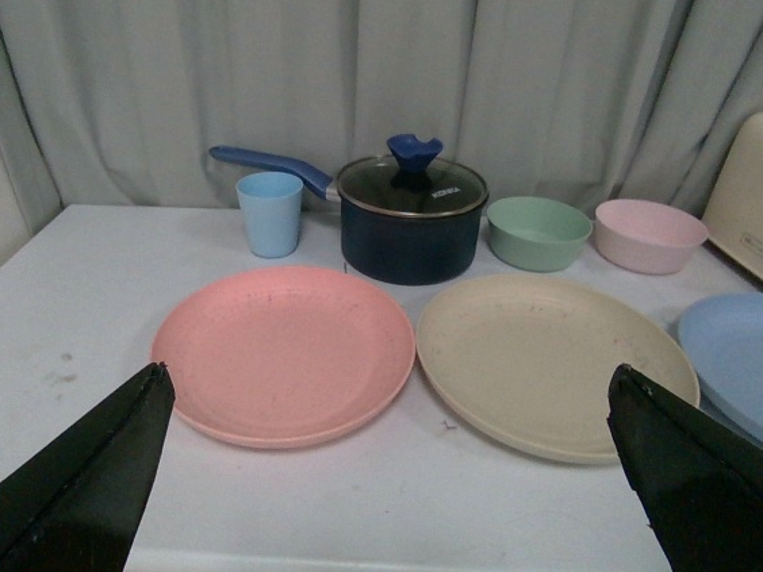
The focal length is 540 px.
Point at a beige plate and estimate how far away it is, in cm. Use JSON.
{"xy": [521, 352], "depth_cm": 48.6}
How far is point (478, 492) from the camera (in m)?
0.369
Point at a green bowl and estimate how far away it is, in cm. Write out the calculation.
Position in the image: (544, 246)
Opposite edges: (490, 233), (589, 233)
Apparent size = 589 − 490 = 99 px
True size ≈ 10.9 cm
Depth = focal length × true size / apparent size = 540 × 10.9 / 99 = 59.5 cm
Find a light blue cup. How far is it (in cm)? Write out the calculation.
Position in the image: (268, 194)
Opposite edges: (269, 172), (269, 257)
Apparent size = 257 − 172 = 85 px
True size ≈ 10.3 cm
Depth = focal length × true size / apparent size = 540 × 10.3 / 85 = 65.4 cm
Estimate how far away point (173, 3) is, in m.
0.576
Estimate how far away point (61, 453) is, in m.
0.075
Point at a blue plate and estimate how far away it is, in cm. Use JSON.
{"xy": [723, 327], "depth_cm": 51.7}
